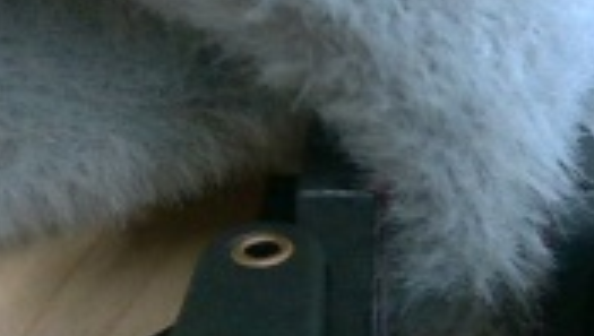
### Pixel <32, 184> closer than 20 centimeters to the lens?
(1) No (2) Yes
2

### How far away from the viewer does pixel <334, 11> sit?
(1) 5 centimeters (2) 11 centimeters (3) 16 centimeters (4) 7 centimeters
4

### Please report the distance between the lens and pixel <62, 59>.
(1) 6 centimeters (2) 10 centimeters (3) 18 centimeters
2

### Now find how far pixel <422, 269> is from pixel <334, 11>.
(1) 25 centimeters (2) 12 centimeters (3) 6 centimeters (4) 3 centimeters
4

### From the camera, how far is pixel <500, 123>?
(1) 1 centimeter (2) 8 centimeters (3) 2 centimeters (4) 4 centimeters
2

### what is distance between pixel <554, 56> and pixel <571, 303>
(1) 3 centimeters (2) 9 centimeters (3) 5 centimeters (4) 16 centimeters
1

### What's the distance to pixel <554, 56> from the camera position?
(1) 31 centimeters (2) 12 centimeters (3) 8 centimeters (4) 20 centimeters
3

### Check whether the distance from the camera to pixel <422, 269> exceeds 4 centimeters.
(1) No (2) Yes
2

